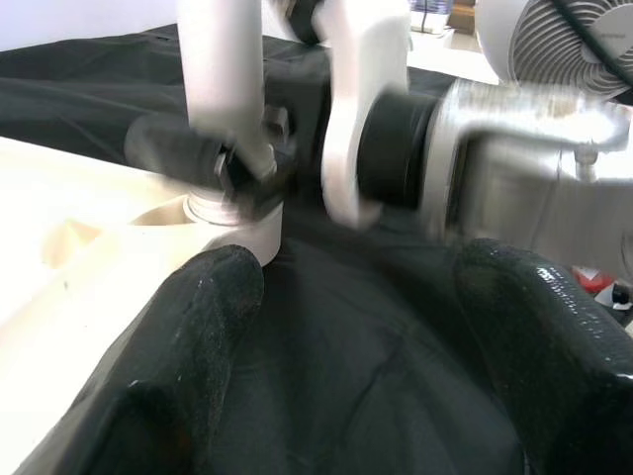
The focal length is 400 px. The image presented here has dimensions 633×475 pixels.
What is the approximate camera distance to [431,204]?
0.434 feet

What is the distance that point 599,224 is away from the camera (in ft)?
0.386

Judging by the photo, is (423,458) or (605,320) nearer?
(605,320)

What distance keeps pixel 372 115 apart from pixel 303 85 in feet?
0.109

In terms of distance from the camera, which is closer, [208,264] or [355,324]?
[208,264]

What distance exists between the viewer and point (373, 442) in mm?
169

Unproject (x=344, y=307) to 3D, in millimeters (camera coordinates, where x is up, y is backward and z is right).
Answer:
(-40, -227, 14)

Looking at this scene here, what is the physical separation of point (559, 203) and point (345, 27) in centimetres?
8.3

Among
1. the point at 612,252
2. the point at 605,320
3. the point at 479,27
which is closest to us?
the point at 605,320

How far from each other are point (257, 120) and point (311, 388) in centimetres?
12.0

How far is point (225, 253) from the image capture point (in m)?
0.090

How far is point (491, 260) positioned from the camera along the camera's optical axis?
0.271 ft

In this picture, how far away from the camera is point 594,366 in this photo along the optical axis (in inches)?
2.22

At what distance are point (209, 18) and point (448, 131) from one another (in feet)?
0.314

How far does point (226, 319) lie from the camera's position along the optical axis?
8.0 centimetres

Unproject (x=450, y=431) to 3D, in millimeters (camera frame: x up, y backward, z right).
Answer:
(-86, -175, 57)

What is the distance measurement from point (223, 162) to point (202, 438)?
9.8cm

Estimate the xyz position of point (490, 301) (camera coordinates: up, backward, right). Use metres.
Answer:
(-0.013, -0.082, 0.035)

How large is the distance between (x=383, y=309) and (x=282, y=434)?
90 mm

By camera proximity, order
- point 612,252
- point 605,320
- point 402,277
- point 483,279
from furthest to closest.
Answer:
point 402,277 > point 612,252 > point 483,279 > point 605,320

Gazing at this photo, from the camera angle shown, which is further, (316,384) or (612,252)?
(316,384)

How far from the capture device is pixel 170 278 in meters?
0.077

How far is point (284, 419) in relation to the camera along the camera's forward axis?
0.174 meters
